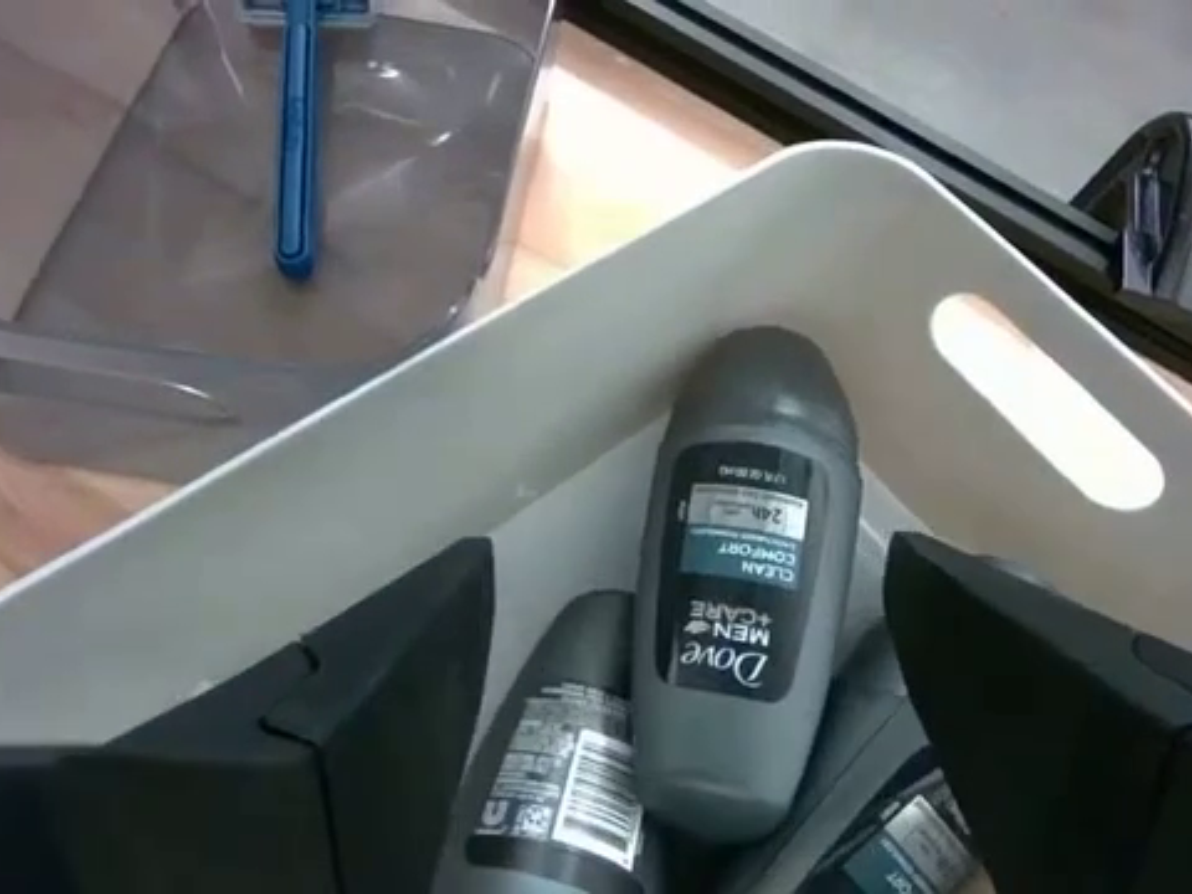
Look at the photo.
> How wide is the dark grey bottle at (753, 507) from the gripper's point of view (cm)? Round it.
~4cm.
> What would the dark grey bottle at (753, 507) measure tip to tip (cm)? Round it.
~11cm.
